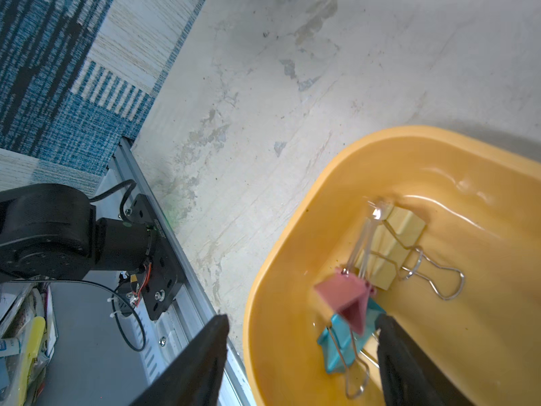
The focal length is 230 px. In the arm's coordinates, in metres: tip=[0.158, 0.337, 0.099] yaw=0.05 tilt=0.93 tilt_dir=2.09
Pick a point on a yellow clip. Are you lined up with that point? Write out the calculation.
Yellow clip: pixel (400, 239)
Spot straight below the gripper: (351, 317)
Error right in the picture ≈ 0.032 m
Error up in the picture ≈ 0.045 m
Picture right, in the arm's axes = (cos(yaw), sin(yaw)) = (cos(0.05), sin(0.05)) = (0.999, 0.050)
Picture up, in the arm's axes = (-sin(yaw), cos(yaw)) = (-0.050, 0.999)
Move = error right × picture right + error up × picture up = 0.032 × (0.999, 0.050) + 0.045 × (-0.050, 0.999) = (0.030, 0.047) m
Goal = tip + move = (0.158, 0.337) + (0.030, 0.047) = (0.188, 0.384) m
Distance to move = √(0.030² + 0.047²) = 0.056 m
Lined up (within 0.02 m)? 0.056 ≥ 0.02, so no
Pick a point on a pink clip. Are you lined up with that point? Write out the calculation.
Pink clip: pixel (343, 293)
Spot straight below the gripper: (351, 317)
Error right in the picture ≈ -0.004 m
Error up in the picture ≈ 0.013 m
Picture right, in the arm's axes = (cos(yaw), sin(yaw)) = (cos(0.05), sin(0.05)) = (0.999, 0.050)
Picture up, in the arm's axes = (-sin(yaw), cos(yaw)) = (-0.050, 0.999)
Move = error right × picture right + error up × picture up = -0.004 × (0.999, 0.050) + 0.013 × (-0.050, 0.999) = (-0.005, 0.013) m
Goal = tip + move = (0.158, 0.337) + (-0.005, 0.013) = (0.153, 0.350) m
Distance to move = √((-0.005)² + 0.013²) = 0.014 m
Lined up (within 0.02 m)? 0.014 < 0.02, so yes
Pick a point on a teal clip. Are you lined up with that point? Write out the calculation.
Teal clip: pixel (332, 354)
Spot straight below the gripper: (351, 317)
Error right in the picture ≈ -0.019 m
Error up in the picture ≈ -0.023 m
Picture right, in the arm's axes = (cos(yaw), sin(yaw)) = (cos(0.05), sin(0.05)) = (0.999, 0.050)
Picture up, in the arm's axes = (-sin(yaw), cos(yaw)) = (-0.050, 0.999)
Move = error right × picture right + error up × picture up = -0.019 × (0.999, 0.050) + (-0.023) × (-0.050, 0.999) = (-0.018, -0.024) m
Goal = tip + move = (0.158, 0.337) + (-0.018, -0.024) = (0.140, 0.313) m
Distance to move = √((-0.018)² + (-0.024)²) = 0.030 m
Lined up (within 0.02 m)? 0.030 ≥ 0.02, so no
